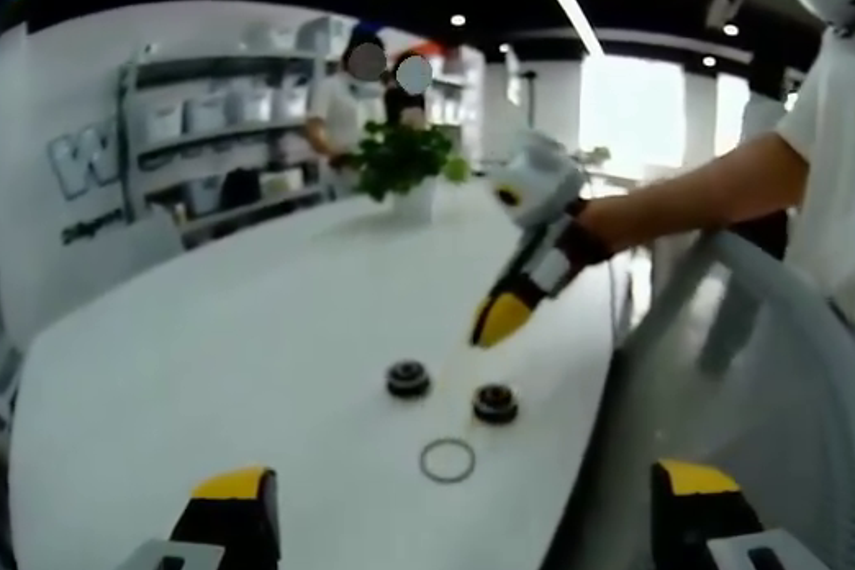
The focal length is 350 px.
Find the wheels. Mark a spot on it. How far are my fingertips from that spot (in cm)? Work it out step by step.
Where the fingertips would meet: at (467, 472), depth ≈ 11.6 cm
Wheels: at (407, 379), depth ≈ 32.7 cm
Forward = object depth − fingertip depth = 32.7 − 11.6 = 21.1 cm
Right of the fingertips ≈ -5.2 cm
Down from the fingertips ≈ 0.9 cm
Total distance = √(forward² + right² + down²) = √(21.1² + (-5.2)² + 0.9²) = 21.7 cm
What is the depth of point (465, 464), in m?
0.26
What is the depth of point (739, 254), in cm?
22.2
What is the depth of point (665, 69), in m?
3.46
